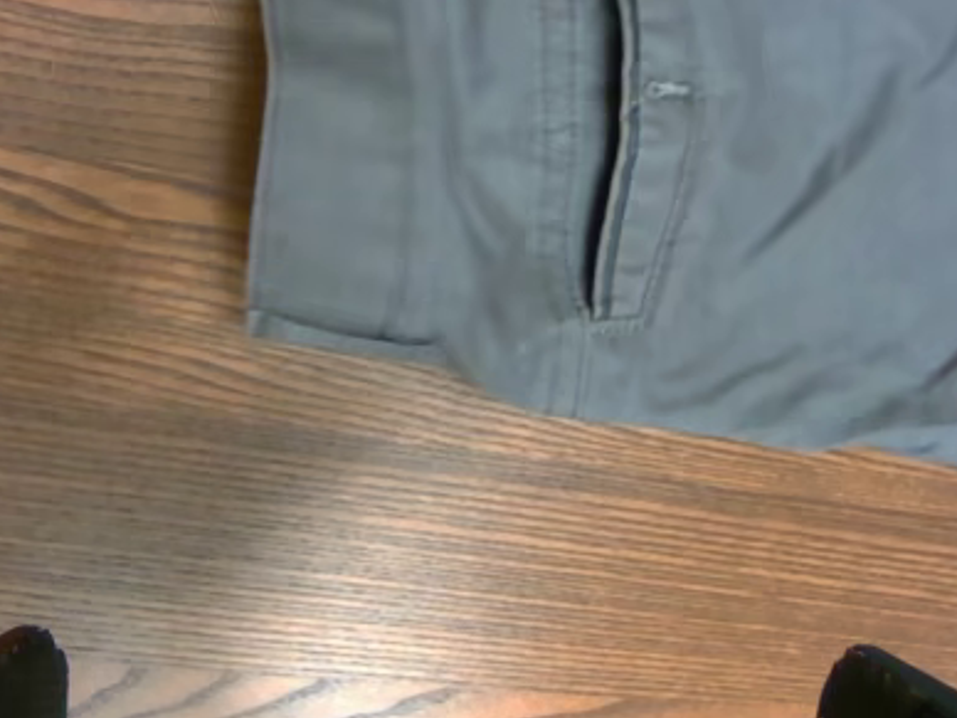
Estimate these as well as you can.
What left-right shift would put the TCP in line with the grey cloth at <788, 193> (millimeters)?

right: 118 mm

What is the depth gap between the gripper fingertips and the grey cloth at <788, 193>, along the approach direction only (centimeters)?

20.9 cm

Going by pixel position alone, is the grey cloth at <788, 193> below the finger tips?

no

